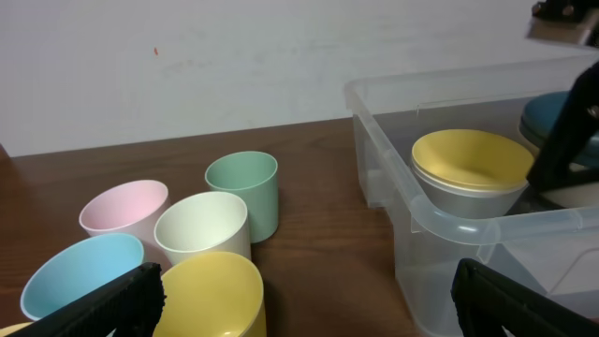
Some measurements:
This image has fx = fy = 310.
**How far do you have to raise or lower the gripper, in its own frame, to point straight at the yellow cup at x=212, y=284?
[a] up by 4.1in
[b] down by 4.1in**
[b] down by 4.1in

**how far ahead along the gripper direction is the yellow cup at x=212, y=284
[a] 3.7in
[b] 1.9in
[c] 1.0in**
[a] 3.7in

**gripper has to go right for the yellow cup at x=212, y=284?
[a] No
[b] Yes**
[a] No

